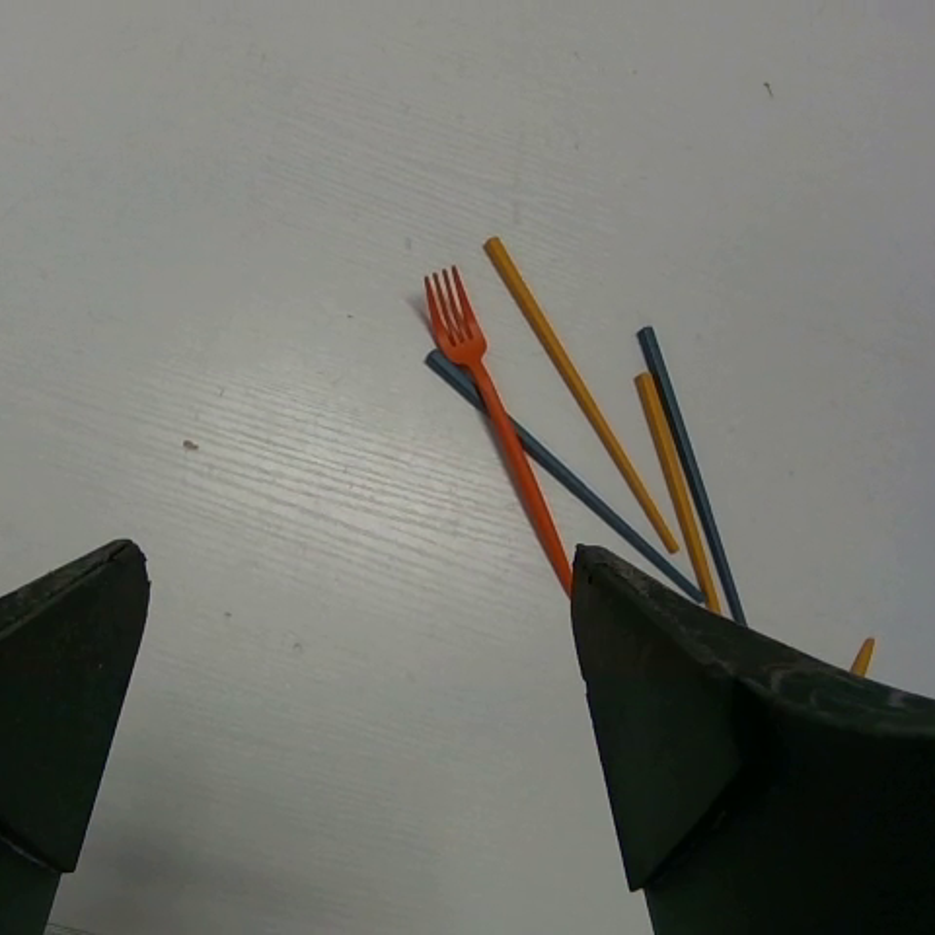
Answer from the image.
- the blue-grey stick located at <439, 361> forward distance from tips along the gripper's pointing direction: 20.6 cm.
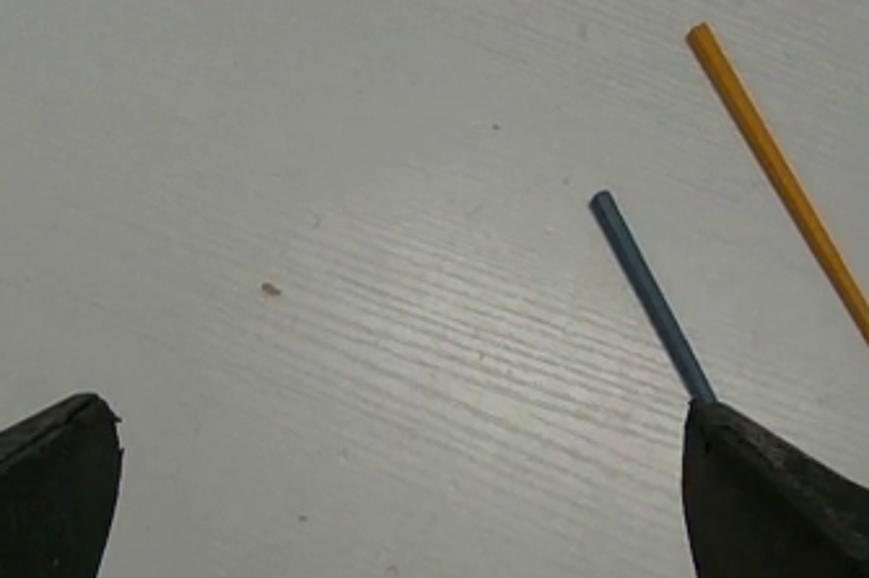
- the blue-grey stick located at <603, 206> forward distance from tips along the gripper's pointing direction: 18.1 cm.
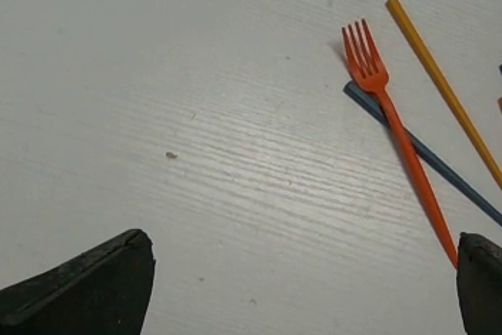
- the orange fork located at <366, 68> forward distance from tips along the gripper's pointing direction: 22.2 cm.
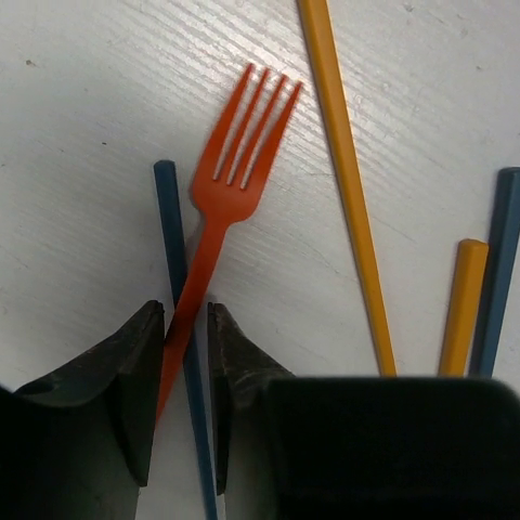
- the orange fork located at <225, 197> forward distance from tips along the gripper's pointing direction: 2.4 cm.
